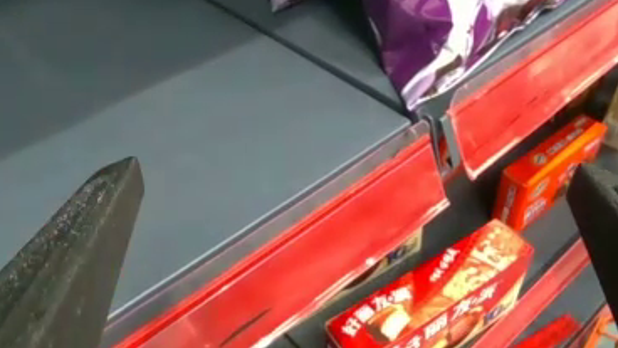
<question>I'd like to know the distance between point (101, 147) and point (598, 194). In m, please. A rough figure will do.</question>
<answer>approx. 0.23 m</answer>
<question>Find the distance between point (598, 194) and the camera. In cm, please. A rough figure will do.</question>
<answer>approx. 11 cm</answer>
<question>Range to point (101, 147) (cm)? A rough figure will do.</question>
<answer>approx. 28 cm</answer>
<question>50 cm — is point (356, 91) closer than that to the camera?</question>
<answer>yes</answer>
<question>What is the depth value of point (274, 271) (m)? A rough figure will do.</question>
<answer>approx. 0.23 m</answer>
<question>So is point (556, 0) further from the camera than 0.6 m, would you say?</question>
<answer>no</answer>
